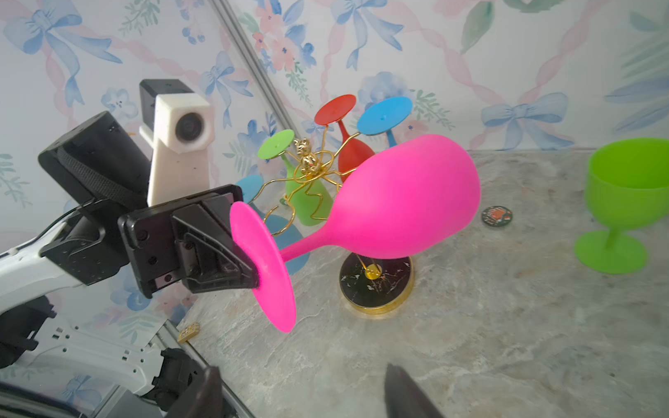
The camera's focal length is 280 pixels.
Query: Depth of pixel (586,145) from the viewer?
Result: 0.623 metres
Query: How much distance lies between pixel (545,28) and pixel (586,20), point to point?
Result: 0.049 metres
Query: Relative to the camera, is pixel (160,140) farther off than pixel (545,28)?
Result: no
